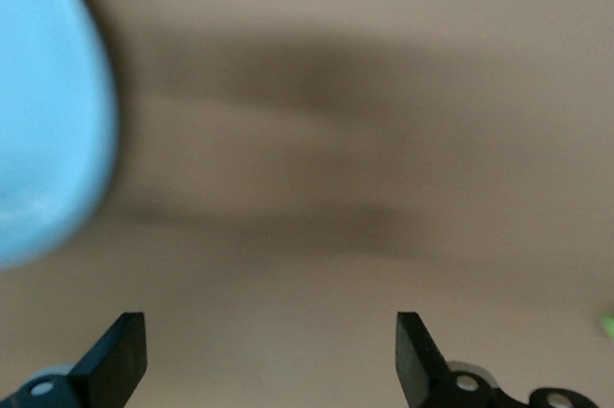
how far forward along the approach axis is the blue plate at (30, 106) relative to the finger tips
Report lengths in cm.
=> 5.3
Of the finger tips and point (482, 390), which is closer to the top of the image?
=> the finger tips
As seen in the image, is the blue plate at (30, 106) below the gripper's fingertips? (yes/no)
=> no
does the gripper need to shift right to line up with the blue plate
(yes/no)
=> no
